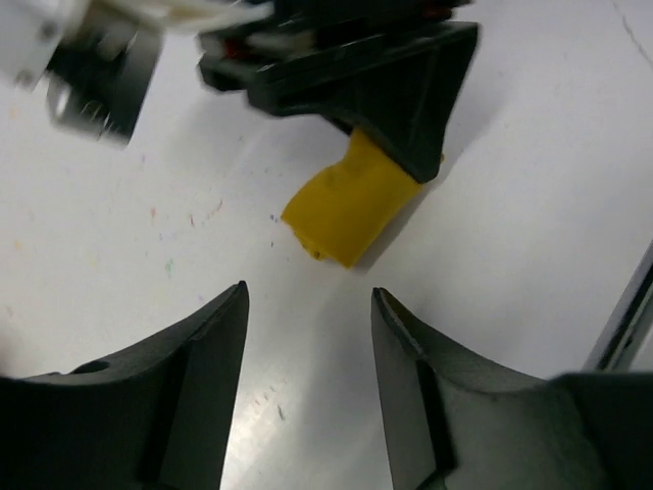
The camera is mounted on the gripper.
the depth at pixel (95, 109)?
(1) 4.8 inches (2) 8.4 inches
(1) 4.8 inches
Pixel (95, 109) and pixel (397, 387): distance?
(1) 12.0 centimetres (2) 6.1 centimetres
(1) 12.0 centimetres
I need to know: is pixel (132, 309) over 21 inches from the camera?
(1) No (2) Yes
(1) No
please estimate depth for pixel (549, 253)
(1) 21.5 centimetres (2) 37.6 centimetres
(1) 21.5 centimetres
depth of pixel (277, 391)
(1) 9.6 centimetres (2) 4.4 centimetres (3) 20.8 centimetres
(3) 20.8 centimetres
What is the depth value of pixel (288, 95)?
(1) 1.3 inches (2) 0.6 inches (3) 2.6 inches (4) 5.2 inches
(4) 5.2 inches
